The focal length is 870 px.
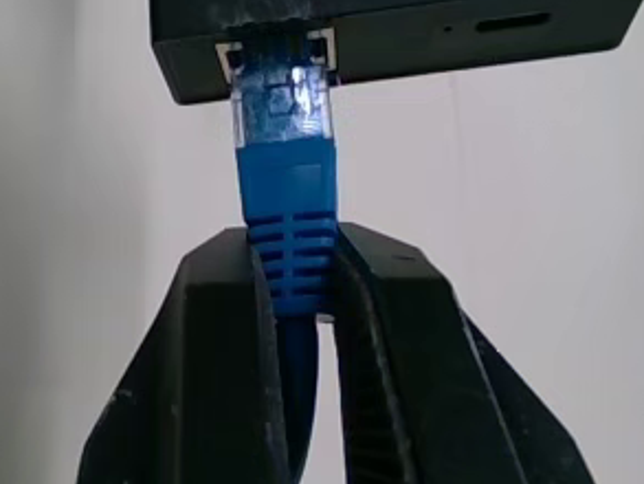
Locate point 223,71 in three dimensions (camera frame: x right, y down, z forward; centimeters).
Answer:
(-1.2, -2.0, 10.3)

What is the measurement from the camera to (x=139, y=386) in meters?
0.07

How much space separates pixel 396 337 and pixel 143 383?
21mm

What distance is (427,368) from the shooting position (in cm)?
7.1

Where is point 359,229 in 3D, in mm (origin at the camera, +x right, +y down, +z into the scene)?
(4, -2, 100)

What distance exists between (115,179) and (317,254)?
10.6cm

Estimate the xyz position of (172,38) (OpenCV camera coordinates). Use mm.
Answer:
(-16, -23, 96)

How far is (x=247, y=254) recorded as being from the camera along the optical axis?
0.296 ft

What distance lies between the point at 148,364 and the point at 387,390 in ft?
0.07

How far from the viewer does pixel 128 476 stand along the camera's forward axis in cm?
6.4

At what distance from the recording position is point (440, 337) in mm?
74

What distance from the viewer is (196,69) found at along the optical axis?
10.2cm

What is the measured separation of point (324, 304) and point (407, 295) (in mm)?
19

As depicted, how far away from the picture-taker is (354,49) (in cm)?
10.3

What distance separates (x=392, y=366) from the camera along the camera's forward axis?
71mm

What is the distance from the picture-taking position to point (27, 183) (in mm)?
172

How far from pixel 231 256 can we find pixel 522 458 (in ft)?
0.12

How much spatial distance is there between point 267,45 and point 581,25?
3.7 centimetres
